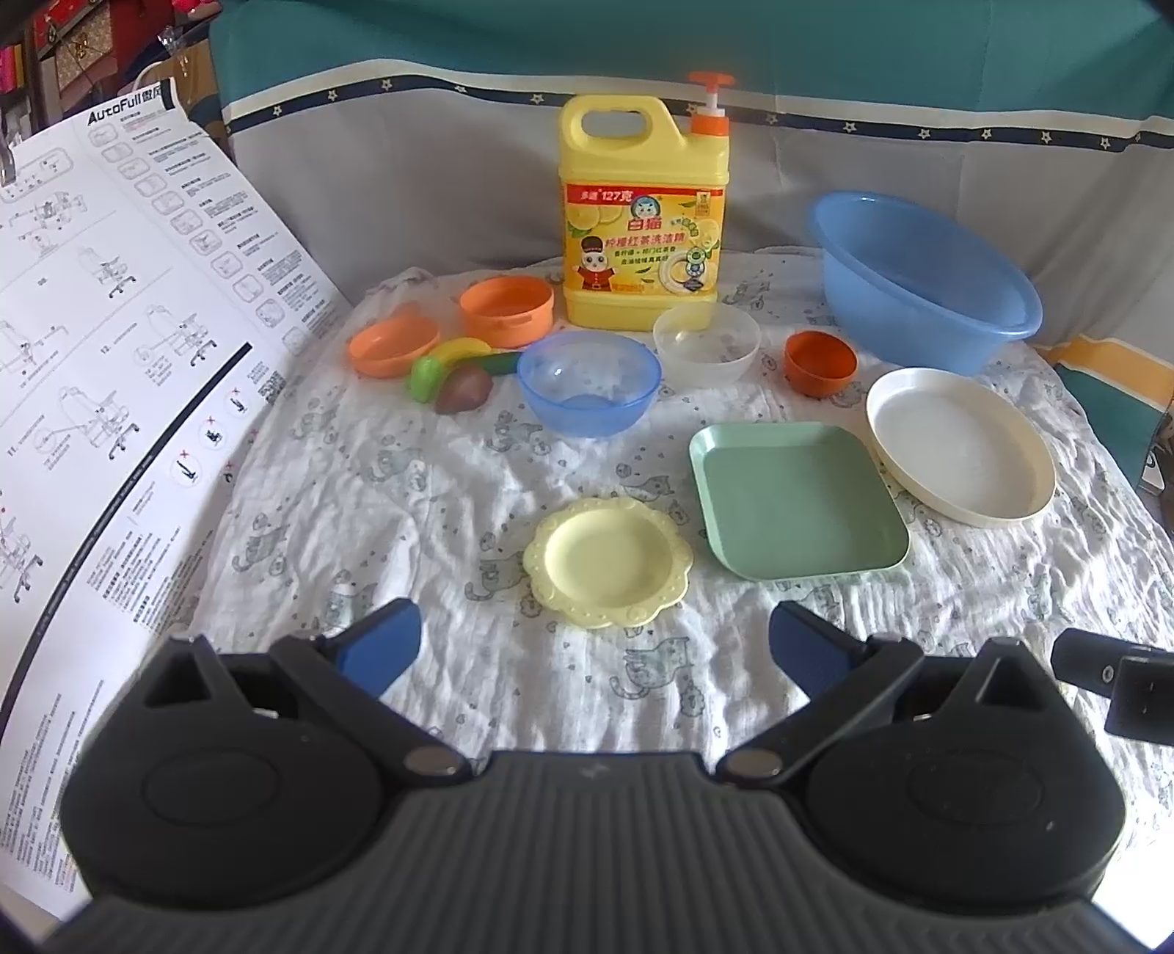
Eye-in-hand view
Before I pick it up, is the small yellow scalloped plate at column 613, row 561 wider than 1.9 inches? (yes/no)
Yes
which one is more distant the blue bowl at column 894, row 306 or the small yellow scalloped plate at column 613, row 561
The blue bowl
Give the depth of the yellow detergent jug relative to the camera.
About 17.0 inches
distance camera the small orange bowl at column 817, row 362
About 17.9 inches
